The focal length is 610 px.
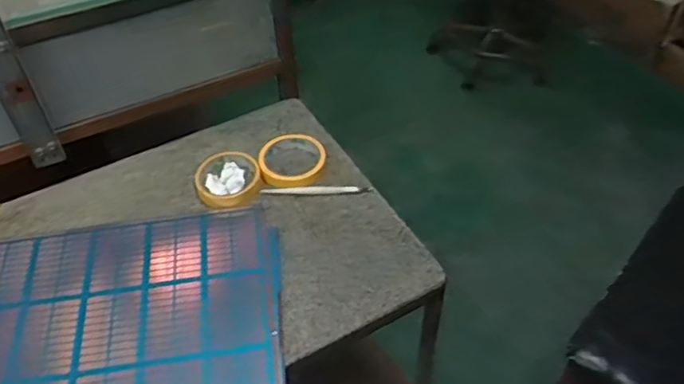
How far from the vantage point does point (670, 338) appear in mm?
825

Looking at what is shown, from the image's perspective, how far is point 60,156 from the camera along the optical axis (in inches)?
32.31

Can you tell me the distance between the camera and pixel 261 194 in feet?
2.740

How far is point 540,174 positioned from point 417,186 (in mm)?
327

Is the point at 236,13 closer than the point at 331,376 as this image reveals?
Yes

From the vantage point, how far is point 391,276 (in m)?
0.750

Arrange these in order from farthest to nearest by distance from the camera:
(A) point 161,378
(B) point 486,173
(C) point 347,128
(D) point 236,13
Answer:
(C) point 347,128
(B) point 486,173
(D) point 236,13
(A) point 161,378

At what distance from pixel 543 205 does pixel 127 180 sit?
1.188 m

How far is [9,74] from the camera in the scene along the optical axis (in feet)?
2.350

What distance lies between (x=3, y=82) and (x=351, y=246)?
0.457 m

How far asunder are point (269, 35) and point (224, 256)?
331mm

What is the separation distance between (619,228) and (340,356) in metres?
0.731

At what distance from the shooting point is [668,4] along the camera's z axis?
2.432 m

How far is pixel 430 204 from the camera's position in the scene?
154.7cm

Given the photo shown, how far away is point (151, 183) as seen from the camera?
838 millimetres

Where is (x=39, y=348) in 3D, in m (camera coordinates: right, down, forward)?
(-0.338, 0.175, 0.685)

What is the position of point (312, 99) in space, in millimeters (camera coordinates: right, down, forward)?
(-95, -302, 2013)

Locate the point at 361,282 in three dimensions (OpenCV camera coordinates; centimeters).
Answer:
(2.4, 11.0, 74.4)

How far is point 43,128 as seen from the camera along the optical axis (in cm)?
78.7

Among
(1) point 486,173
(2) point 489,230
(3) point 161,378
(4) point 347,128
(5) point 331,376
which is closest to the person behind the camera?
(3) point 161,378

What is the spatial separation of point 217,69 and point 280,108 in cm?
11.9

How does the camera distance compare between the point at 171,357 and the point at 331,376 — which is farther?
the point at 331,376

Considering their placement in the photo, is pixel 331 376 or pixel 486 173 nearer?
pixel 331 376
